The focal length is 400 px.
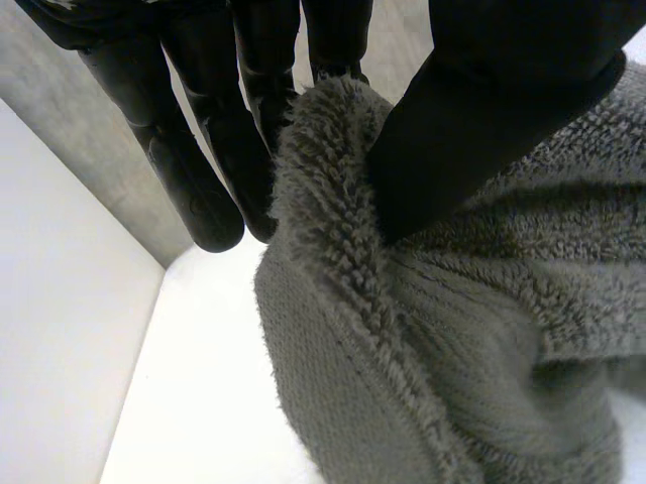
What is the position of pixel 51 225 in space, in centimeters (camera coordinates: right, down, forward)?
(-34.7, -2.6, 50.1)

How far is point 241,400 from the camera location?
1.035 ft

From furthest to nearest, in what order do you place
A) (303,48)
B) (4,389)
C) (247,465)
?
(303,48) → (4,389) → (247,465)

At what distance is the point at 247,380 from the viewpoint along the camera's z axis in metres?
0.332

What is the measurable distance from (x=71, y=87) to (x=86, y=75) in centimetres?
2.9

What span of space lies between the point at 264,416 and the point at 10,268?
0.317 m

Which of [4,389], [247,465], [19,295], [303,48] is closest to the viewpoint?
[247,465]

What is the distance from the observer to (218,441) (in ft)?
0.970

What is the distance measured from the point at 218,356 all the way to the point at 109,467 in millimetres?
131

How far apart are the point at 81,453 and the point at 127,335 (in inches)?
6.79

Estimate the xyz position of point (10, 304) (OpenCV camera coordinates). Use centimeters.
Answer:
(-30.1, 5.6, 37.7)

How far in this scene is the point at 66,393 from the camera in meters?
0.370

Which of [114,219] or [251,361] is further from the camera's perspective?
[114,219]

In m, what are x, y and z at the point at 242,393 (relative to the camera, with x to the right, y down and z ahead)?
(-0.066, 0.121, 0.323)

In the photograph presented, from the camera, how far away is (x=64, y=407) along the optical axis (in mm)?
358

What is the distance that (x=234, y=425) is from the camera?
0.298 meters

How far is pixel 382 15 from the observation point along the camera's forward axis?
0.630m

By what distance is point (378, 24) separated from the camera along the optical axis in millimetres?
634

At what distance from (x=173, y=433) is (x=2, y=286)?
224mm

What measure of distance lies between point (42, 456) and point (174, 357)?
14.3 cm

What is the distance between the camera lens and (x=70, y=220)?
54.1 cm

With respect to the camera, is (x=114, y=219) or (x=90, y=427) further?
(x=114, y=219)

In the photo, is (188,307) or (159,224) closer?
(188,307)
